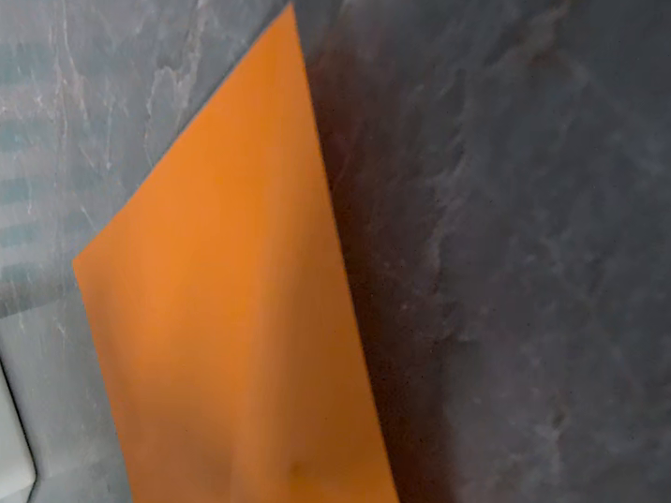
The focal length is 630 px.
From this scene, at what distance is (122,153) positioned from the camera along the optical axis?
0.581 ft

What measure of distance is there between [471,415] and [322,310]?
0.109ft

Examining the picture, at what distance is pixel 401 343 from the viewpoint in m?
0.10

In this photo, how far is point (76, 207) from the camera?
0.23 metres

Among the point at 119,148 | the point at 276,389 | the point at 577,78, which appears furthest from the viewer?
the point at 119,148

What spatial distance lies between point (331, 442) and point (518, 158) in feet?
0.21

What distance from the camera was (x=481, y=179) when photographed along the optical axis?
79 mm

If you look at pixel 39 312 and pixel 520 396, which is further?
pixel 39 312

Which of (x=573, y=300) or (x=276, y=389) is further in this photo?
(x=276, y=389)

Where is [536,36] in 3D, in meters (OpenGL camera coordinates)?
(0.021, 0.020, -0.070)

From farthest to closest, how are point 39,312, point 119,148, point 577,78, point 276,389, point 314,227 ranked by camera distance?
1. point 39,312
2. point 119,148
3. point 276,389
4. point 314,227
5. point 577,78

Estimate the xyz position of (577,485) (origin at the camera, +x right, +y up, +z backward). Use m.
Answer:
(0.029, -0.027, -0.075)

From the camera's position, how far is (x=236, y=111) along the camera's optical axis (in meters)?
0.12

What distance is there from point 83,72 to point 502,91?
0.15 metres

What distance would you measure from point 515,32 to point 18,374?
19.45 inches

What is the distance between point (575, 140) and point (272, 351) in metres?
0.07

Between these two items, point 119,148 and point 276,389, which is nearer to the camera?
point 276,389

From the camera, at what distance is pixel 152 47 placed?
14.7 cm

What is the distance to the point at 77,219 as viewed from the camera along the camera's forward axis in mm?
232

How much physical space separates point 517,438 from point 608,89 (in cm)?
4.1

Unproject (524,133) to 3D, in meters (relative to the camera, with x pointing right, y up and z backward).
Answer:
(0.021, 0.012, -0.073)

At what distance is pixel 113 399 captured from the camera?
0.24 meters

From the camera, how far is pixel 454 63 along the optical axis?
79 millimetres
